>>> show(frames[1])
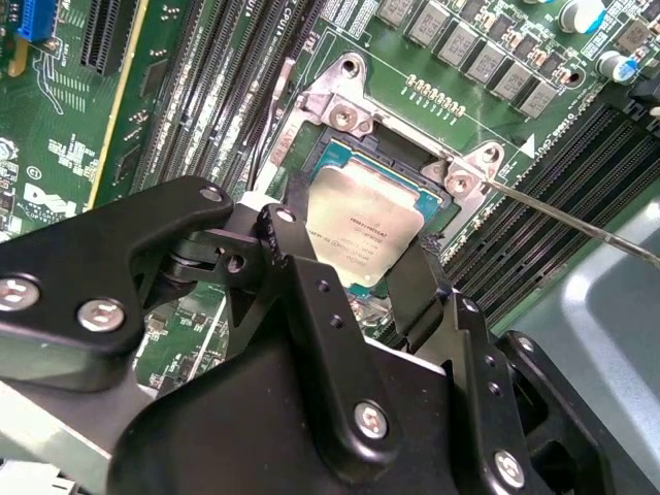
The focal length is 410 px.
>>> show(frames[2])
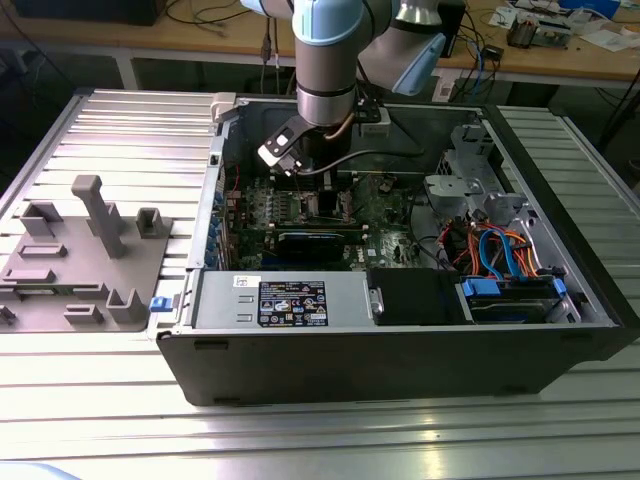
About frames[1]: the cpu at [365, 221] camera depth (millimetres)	145
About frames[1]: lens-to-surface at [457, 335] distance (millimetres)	103
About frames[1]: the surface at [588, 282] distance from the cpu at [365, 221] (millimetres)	96
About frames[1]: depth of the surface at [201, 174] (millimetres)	144
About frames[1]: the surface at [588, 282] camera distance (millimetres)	162
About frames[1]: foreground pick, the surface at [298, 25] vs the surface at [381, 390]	surface at [381, 390]
